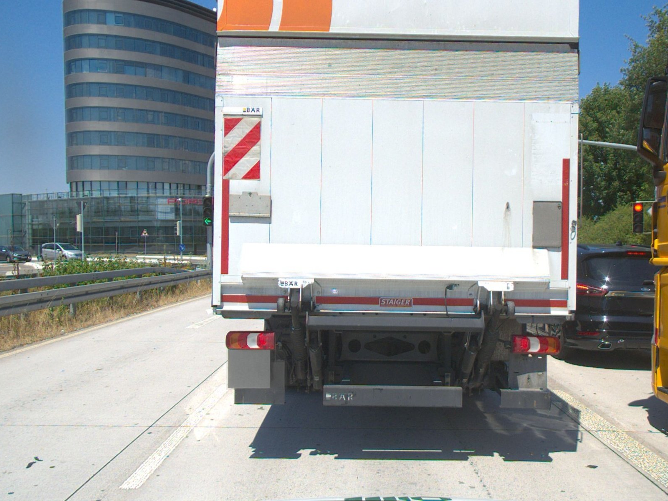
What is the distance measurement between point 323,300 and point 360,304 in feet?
0.86

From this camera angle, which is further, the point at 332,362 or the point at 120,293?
the point at 120,293

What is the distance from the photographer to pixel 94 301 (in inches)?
627

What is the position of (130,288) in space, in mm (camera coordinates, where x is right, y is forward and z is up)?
(-4929, 16540, -883)

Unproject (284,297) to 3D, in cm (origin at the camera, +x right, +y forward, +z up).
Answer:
(-34, 469, -31)

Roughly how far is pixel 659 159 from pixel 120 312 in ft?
40.4

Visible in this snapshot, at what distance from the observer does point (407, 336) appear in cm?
547

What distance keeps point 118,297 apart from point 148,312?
1256 mm

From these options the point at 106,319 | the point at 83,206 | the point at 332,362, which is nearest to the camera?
the point at 332,362

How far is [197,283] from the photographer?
2391 centimetres

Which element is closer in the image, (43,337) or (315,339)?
(315,339)

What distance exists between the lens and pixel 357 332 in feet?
16.7

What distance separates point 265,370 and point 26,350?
258 inches

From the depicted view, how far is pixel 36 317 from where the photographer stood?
41.9ft

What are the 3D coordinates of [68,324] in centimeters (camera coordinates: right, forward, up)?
(-494, 1278, -132)

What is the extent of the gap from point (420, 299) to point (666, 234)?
2.63m

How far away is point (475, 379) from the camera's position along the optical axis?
4.92 metres

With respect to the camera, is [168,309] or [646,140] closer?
[646,140]

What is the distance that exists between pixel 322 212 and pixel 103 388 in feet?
12.8

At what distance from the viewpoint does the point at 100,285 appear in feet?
48.1

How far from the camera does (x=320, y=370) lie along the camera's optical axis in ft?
16.0

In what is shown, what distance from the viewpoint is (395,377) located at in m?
5.20

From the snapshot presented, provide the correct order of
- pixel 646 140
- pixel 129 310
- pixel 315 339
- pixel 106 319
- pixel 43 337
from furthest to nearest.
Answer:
pixel 129 310
pixel 106 319
pixel 43 337
pixel 315 339
pixel 646 140
